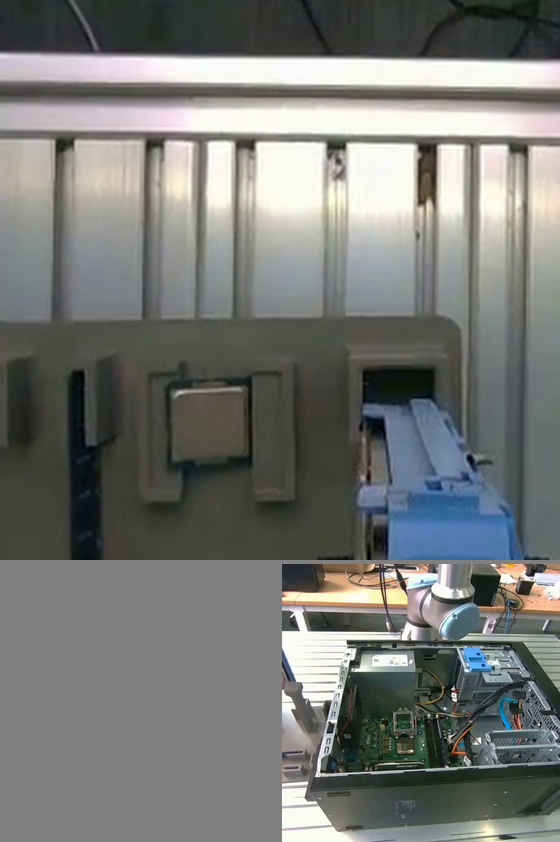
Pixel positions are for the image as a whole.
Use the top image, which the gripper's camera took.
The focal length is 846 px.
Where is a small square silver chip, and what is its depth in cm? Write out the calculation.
Pixel: (213, 423)
Endpoints: (168, 423), (249, 423)
Size in the image = 249 - 168 = 81 px
Real size ≈ 3.3 cm
Depth = focal length * real size / size in the image = 846 * 3.3 / 81 = 34.5 cm
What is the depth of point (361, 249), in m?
0.371
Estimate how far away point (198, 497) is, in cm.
35.9
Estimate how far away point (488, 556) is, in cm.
12.1
